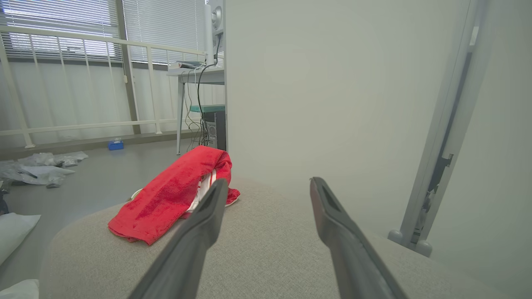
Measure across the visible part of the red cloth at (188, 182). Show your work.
Real size ≈ 25.1 cm
Edges: (121, 236), (226, 152)
Apparent size = sqrt((226 - 121)^2 + (236 - 152)^2) = 134 px
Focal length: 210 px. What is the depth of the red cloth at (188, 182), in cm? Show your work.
Depth = focal length * real size / apparent size = 210 * 25.1 / 134 = 39.3 cm
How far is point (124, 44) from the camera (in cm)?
200.8
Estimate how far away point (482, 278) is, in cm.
47.2
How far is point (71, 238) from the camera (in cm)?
36.2
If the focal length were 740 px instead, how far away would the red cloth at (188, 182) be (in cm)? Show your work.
Depth = focal length * real size / apparent size = 740 * 25.1 / 134 = 138.6 cm
